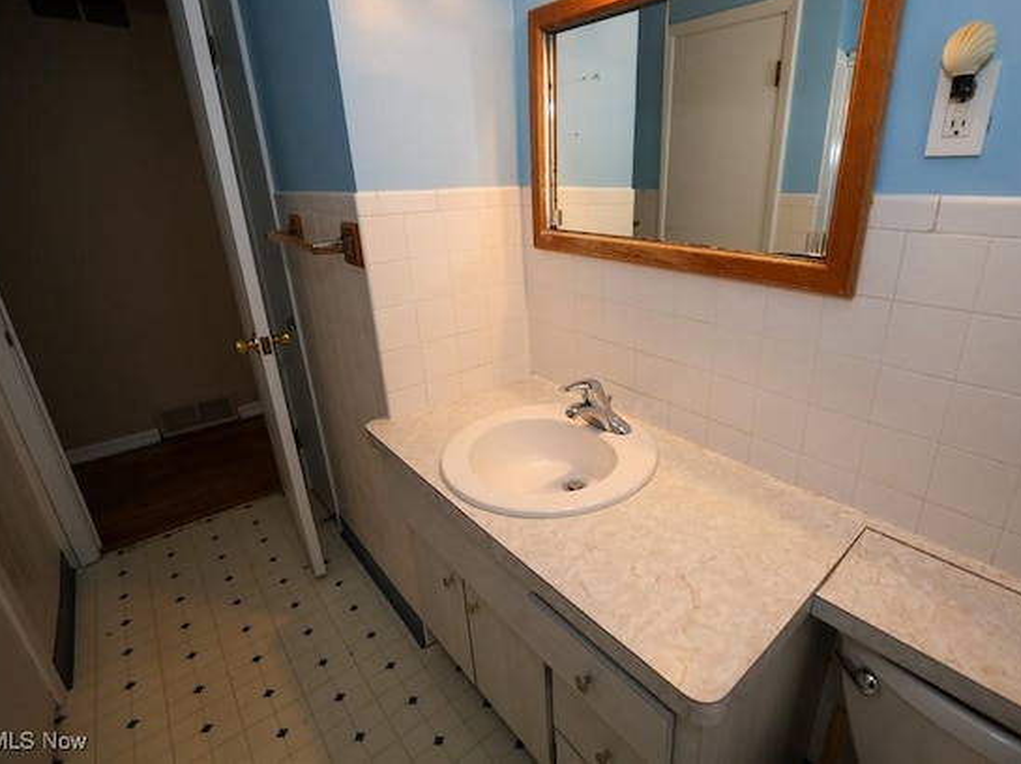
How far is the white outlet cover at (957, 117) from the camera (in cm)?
66.3
